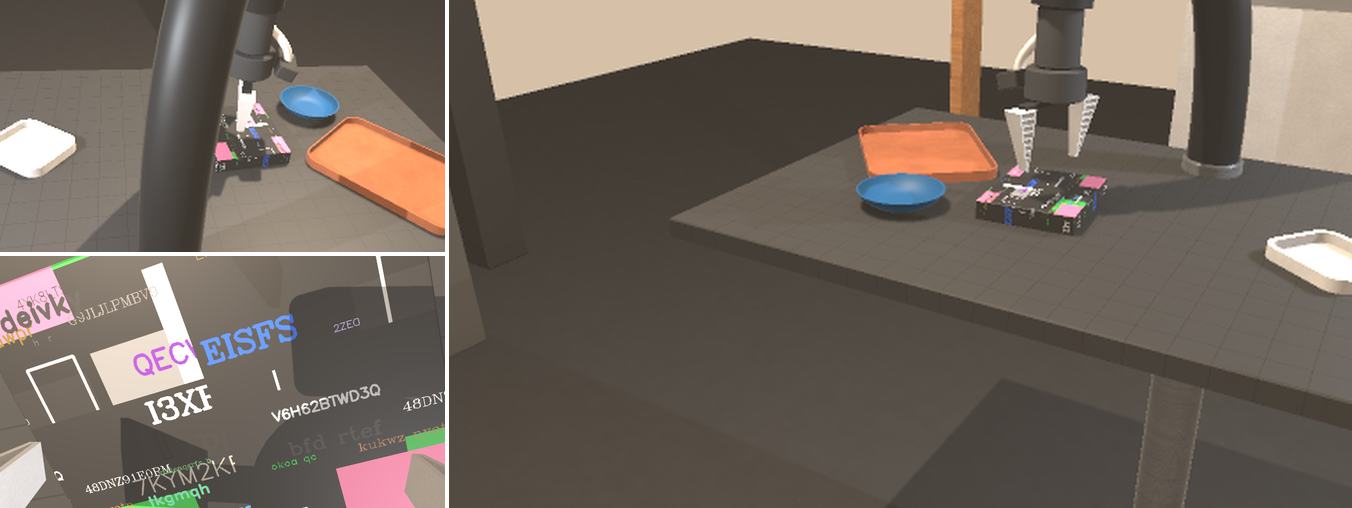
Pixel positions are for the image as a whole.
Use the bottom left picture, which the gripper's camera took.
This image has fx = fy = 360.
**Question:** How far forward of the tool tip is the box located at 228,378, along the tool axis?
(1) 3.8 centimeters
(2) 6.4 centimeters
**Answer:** (1)

